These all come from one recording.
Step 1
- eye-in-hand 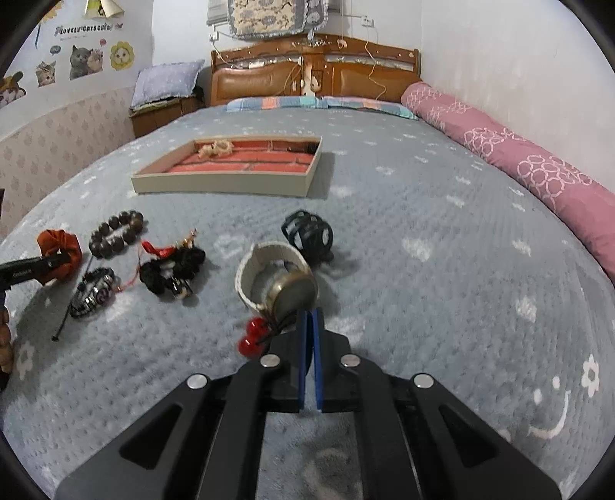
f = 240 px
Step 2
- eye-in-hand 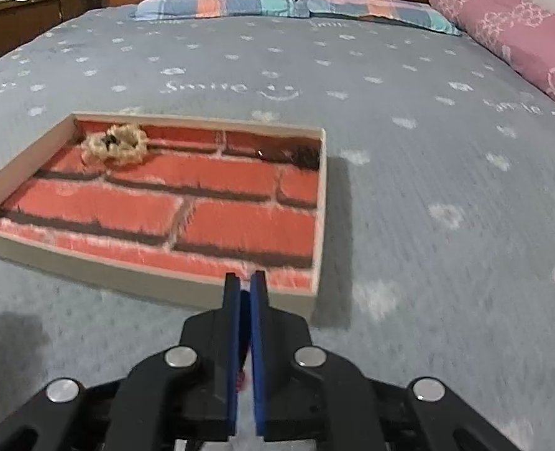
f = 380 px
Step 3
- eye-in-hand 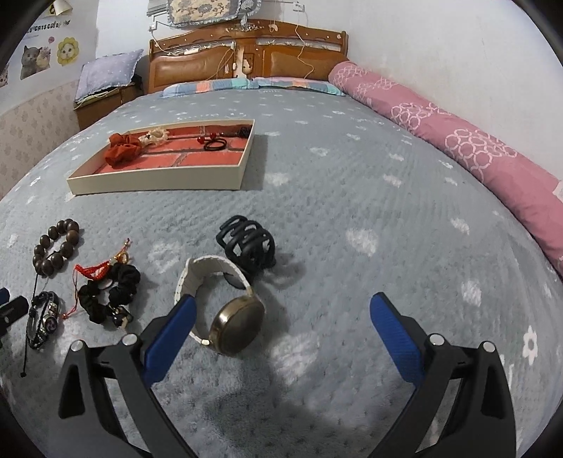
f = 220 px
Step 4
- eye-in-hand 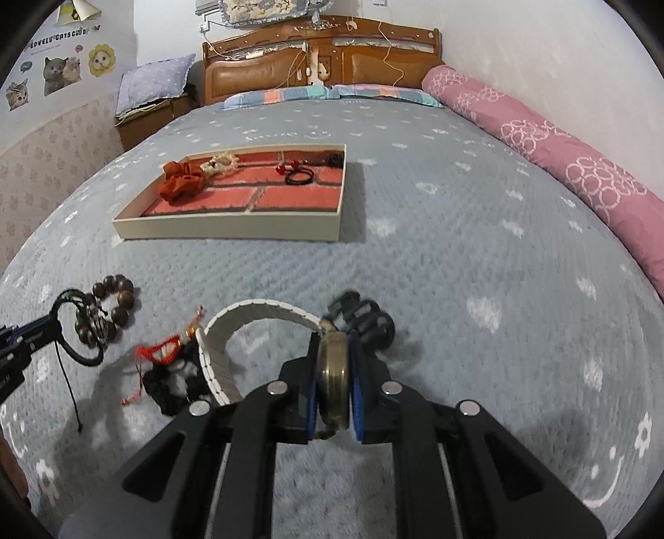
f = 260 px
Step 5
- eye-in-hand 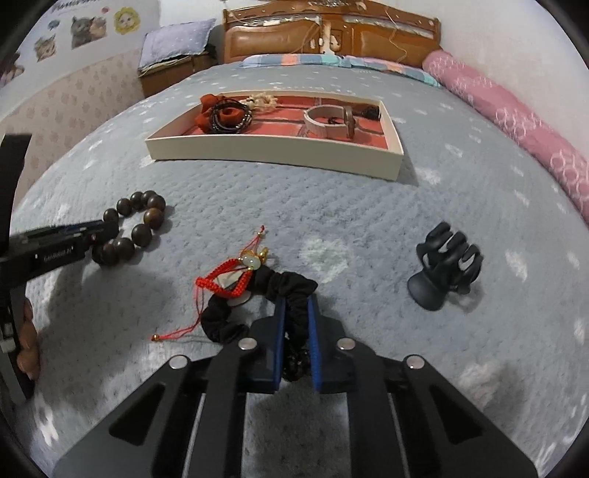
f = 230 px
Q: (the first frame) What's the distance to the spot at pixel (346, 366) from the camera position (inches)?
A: ~2.9 inches.
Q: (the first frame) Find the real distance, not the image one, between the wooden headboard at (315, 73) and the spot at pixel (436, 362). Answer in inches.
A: ~79.2 inches.
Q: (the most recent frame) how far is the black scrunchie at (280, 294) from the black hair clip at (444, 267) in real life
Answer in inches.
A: ~3.8 inches.
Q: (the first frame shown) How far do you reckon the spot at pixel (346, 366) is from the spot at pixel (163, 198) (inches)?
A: ~14.8 inches.
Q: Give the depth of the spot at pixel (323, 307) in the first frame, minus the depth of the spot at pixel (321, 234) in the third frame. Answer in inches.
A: -1.6 inches.
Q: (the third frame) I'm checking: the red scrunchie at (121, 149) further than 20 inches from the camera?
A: Nope.
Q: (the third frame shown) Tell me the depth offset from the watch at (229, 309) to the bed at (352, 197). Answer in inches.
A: ~6.1 inches.
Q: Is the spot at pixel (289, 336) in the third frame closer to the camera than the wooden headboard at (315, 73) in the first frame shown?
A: Yep.
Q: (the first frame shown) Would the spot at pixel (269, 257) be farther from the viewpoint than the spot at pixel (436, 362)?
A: Yep.
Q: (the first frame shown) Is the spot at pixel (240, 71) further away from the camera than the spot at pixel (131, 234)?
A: Yep.
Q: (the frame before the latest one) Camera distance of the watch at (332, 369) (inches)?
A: ~3.3 inches.
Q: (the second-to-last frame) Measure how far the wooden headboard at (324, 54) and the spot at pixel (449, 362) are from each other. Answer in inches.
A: ~76.5 inches.
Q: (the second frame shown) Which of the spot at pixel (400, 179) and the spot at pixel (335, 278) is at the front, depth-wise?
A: The spot at pixel (335, 278).
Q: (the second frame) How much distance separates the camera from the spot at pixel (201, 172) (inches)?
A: ~15.6 inches.
